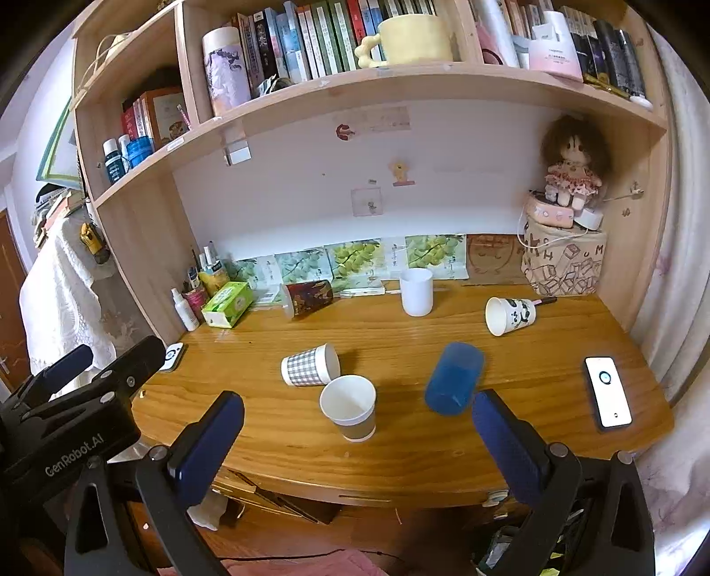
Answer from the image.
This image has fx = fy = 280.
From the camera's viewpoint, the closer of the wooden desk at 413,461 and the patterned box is the wooden desk.
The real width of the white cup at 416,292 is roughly 6.5 cm.
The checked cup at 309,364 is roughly 6.0 cm across.
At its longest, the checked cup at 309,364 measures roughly 10.2 cm.
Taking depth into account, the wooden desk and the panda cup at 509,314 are 30.0 cm apart.
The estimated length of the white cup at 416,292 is 10.2 cm.
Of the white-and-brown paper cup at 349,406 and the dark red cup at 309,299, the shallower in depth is the white-and-brown paper cup.
